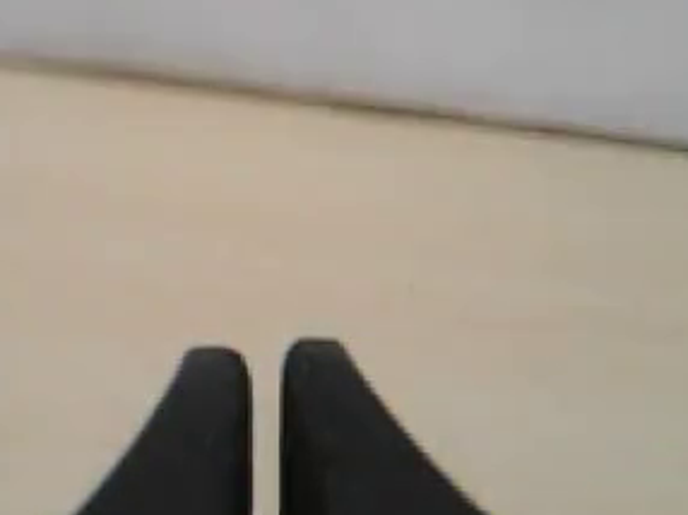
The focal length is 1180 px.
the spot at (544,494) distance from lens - 45.0 cm
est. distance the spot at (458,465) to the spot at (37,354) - 16.2 cm
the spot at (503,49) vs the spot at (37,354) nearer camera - The spot at (37,354)
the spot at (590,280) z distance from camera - 51.5 cm
